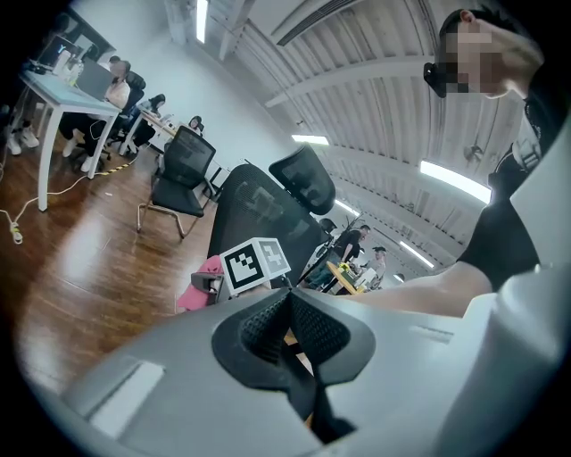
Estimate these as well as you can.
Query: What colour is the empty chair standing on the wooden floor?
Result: Black
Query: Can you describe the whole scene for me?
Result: This is a fisheye view of a large indoor workspace with a shiny wooden floor, a ribbed white ceiling and bright strip lights. A gripper fills the foreground, with a cube bearing black-and-white markers just beyond it and dark mesh-backed chairs behind. People sit at desks on the left, others stand in the background, and someone with a blurred face is close by on the right.
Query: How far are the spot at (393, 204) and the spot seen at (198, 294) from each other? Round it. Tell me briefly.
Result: That's roughly 4.2 m.
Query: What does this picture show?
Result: It shows a gripper's view of a busy office-like workspace with mesh chairs, desks, a marker cube and several people.
